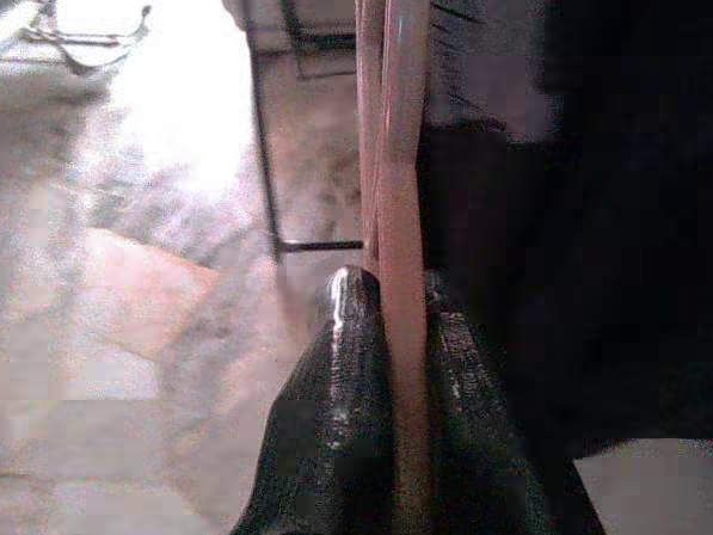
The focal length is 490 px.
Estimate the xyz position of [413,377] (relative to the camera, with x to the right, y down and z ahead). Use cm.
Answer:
(0.8, 1.6, 7.1)

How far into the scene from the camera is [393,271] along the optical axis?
0.259ft

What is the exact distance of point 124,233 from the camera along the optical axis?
3.244 ft

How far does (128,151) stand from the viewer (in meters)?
1.16

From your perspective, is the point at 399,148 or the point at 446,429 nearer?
the point at 446,429

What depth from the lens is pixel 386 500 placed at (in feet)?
0.20

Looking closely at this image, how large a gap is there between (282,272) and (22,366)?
0.47 m

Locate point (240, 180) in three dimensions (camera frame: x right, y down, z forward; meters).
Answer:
(-0.258, -0.192, 1.075)

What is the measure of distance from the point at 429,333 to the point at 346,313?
0.52 inches

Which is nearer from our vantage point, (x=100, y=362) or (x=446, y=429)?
(x=446, y=429)

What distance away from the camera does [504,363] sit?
67mm

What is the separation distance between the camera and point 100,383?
79.9 cm

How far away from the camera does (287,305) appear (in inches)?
34.31

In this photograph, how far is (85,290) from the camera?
905mm

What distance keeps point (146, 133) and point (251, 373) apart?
2.421ft

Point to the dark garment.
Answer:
(592, 219)

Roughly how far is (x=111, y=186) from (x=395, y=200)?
1.15 m

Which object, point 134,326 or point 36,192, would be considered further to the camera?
point 36,192
